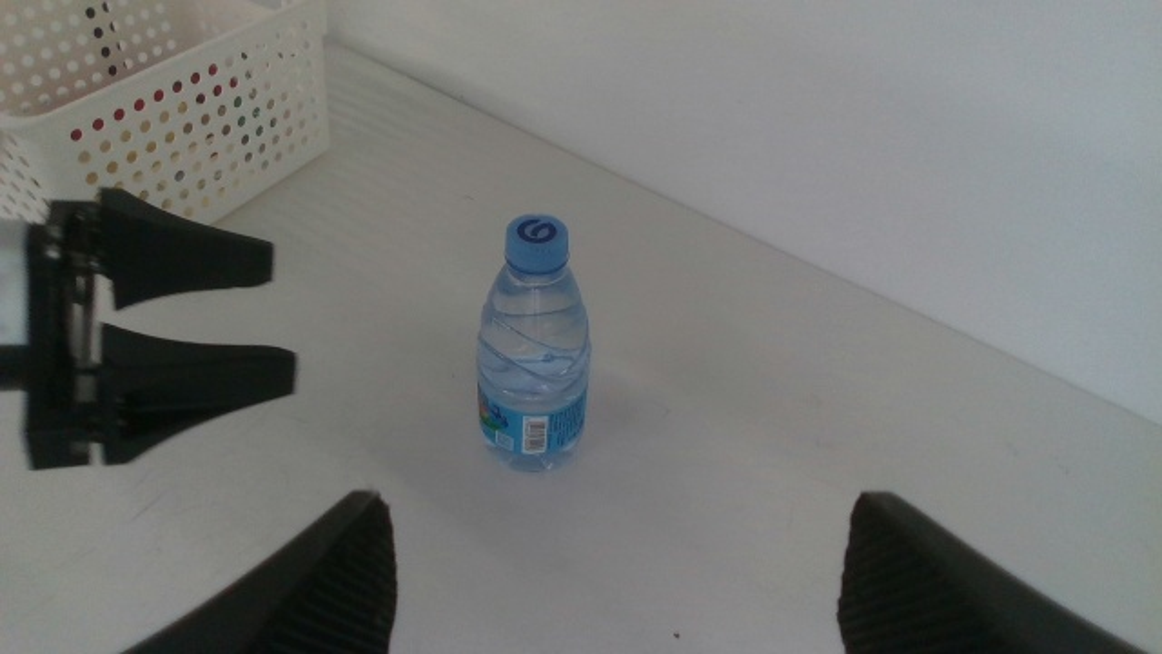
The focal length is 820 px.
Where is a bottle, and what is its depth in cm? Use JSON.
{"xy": [534, 320], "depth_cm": 41.6}
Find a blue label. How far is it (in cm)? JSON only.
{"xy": [521, 433], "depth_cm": 46.1}
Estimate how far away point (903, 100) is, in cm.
55.5
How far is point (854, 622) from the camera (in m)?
0.114
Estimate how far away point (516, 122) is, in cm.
79.0
